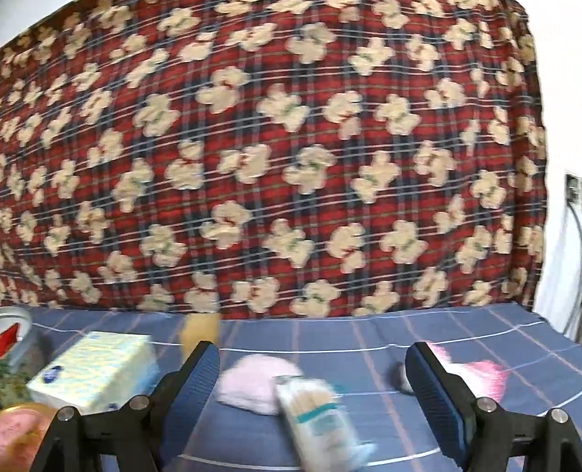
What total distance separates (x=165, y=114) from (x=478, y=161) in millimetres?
535

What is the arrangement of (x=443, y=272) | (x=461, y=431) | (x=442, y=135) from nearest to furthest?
(x=461, y=431)
(x=442, y=135)
(x=443, y=272)

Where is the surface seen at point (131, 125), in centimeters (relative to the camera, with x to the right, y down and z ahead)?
(-25.8, -18.4, 38.2)

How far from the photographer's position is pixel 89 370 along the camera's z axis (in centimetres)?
18.9

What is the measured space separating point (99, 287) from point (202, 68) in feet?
1.360

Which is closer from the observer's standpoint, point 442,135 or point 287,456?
point 287,456

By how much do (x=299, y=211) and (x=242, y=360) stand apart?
0.242m

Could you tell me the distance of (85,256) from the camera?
41.7 centimetres

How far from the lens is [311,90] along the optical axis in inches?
15.75

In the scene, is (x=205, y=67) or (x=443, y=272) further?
(x=443, y=272)

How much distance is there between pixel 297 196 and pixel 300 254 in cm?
9.2

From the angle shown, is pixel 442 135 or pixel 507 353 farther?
pixel 442 135

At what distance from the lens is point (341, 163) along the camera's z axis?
0.422 meters

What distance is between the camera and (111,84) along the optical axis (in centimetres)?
38.0

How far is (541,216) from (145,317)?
76.8cm

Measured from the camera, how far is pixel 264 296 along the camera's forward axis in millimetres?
455

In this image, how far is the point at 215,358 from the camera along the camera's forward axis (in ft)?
0.360

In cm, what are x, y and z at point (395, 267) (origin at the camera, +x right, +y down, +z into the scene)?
(17.4, 5.0, 44.7)

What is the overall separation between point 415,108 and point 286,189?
0.260 metres

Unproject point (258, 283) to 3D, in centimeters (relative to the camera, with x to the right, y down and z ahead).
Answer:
(-5.4, 7.6, 45.1)

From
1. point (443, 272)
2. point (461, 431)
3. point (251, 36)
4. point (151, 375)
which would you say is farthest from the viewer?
point (443, 272)

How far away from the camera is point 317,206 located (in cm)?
43.4

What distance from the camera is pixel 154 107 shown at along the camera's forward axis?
37.9 cm
